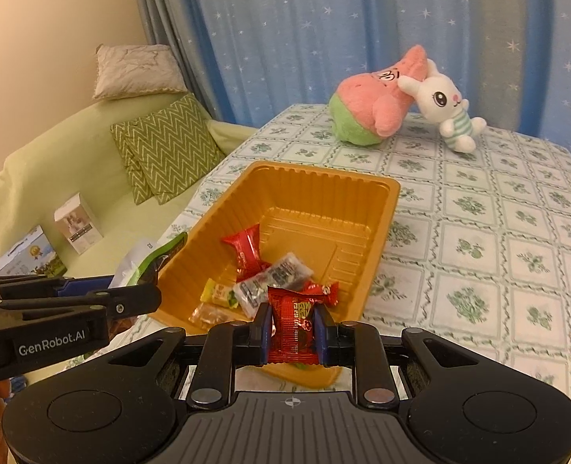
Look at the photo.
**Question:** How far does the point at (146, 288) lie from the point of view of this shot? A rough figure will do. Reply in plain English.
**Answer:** Depth: 17 centimetres.

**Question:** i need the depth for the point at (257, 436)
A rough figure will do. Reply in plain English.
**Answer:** It's roughly 4 centimetres from the lens.

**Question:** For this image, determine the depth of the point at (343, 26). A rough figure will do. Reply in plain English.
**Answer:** Approximately 74 centimetres.

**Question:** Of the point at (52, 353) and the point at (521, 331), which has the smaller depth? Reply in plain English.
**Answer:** The point at (52, 353) is closer.

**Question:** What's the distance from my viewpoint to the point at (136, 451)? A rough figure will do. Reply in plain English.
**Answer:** Somewhere near 4 centimetres.

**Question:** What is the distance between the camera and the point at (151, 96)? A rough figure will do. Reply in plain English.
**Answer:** It's about 113 centimetres away.

